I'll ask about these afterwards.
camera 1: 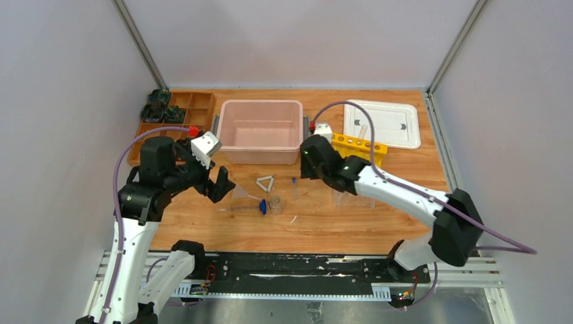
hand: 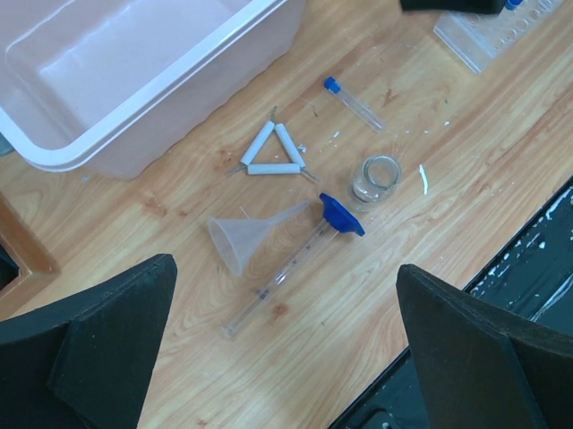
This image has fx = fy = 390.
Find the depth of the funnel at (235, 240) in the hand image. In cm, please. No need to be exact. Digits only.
37

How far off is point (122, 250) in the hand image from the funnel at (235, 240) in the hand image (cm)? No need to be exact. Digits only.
12

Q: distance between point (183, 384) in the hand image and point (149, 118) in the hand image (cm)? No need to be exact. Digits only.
25

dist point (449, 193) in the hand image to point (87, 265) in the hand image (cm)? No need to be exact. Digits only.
39

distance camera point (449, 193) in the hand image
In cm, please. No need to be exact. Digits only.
42

